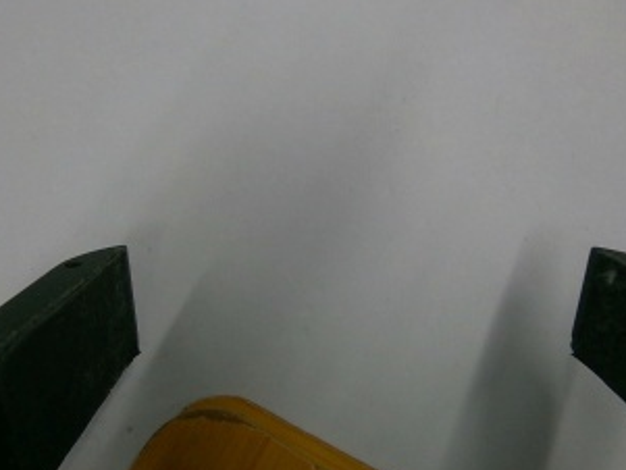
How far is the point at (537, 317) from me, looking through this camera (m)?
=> 0.107
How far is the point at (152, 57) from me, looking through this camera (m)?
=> 0.130
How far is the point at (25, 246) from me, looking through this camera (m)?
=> 0.112
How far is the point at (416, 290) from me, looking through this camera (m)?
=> 0.109
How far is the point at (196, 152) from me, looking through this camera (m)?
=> 0.121
